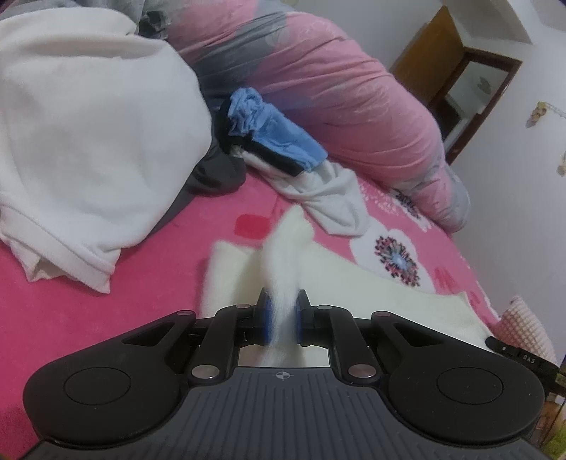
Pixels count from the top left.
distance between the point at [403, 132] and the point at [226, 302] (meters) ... 0.58
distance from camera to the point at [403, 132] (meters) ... 0.56
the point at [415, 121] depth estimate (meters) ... 0.57
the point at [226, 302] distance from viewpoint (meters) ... 0.17
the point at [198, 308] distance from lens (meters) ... 0.18
